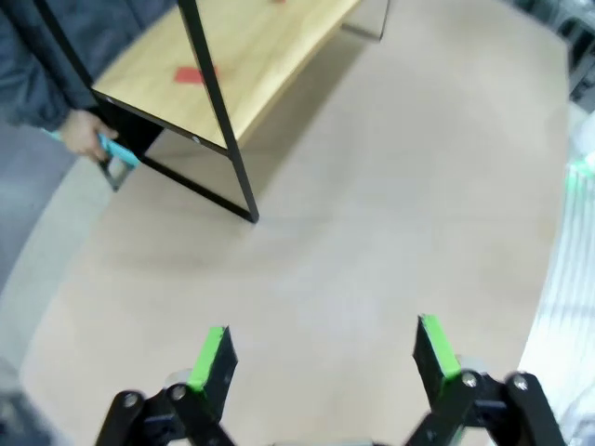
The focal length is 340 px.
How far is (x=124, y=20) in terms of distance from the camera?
0.418m

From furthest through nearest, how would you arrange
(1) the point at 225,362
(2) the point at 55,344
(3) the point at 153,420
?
1. (2) the point at 55,344
2. (1) the point at 225,362
3. (3) the point at 153,420

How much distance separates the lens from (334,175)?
437 millimetres

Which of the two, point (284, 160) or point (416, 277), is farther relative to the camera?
point (284, 160)

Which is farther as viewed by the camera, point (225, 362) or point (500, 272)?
point (500, 272)

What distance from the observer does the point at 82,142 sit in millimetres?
546

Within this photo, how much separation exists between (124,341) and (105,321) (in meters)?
0.038

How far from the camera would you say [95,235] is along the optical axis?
16.10 inches

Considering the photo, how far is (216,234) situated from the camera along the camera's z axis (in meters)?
0.409

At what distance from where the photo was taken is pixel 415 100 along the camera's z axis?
48.2 centimetres

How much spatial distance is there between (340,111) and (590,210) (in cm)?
63.8

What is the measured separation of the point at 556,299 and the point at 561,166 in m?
0.257

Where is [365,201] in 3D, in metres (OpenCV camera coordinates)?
(0.083, -0.035, 0.424)

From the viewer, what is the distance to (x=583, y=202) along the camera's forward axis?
0.582 meters

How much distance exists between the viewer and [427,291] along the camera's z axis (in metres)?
0.384

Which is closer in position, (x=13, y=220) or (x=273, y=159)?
(x=273, y=159)

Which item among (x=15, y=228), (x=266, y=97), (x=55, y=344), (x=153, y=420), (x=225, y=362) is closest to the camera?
(x=153, y=420)

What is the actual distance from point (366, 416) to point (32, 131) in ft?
7.639

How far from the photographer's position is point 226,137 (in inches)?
9.65

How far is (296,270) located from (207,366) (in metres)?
0.287

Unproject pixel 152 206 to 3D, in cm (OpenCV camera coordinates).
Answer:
(-19.8, -3.0, 42.3)

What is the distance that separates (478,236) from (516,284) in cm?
8.6

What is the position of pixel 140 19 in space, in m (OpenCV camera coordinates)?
(-0.267, -0.349, 0.443)
